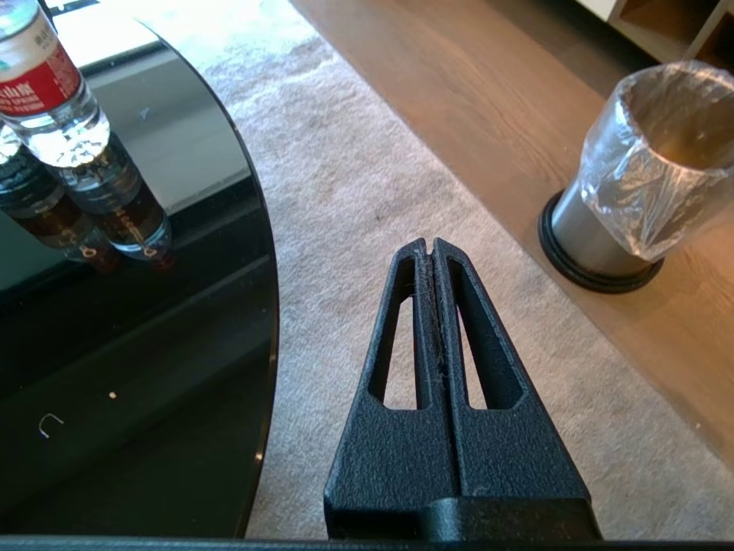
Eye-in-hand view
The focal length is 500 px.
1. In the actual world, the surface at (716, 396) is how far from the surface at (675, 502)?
The distance is about 19.1 cm.
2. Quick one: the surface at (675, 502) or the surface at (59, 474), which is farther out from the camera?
The surface at (675, 502) is farther.
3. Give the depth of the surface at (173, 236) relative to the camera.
37.6 cm, roughly.
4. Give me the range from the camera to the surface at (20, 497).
I'd estimate 28.9 cm.
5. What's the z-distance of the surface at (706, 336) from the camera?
The camera is 82.6 cm from the surface at (706, 336).
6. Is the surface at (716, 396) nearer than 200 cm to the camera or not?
yes
